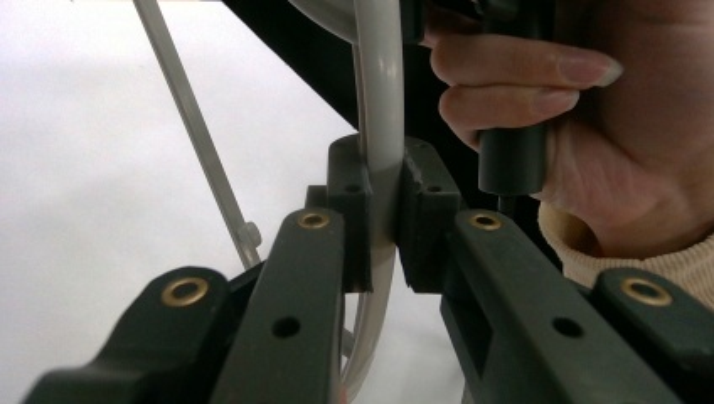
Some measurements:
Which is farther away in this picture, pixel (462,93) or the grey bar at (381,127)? pixel (462,93)
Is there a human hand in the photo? Yes, a person's hand can be seen on the right side.
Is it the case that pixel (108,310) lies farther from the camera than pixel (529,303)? yes
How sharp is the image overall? Slightly soft and grainy
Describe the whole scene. A dark gripper has its two jaws closed around a curved grey-white bar. A person's hand with a tan ribbed cuff is holding a dark handle on the right. Another thin, pale bar runs diagonally on the left, against a plain whitish background.
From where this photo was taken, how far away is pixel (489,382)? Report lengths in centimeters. 6.5
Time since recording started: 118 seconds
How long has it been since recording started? It has been 118 seconds since recording started.
